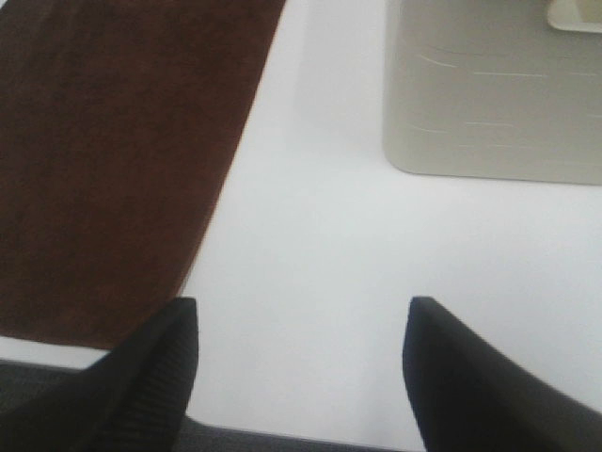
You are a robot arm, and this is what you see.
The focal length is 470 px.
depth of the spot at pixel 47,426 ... 0.065 m
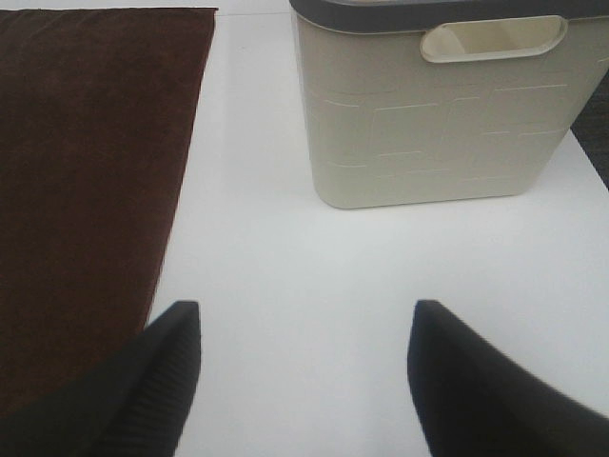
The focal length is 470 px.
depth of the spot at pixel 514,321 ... 0.364 m
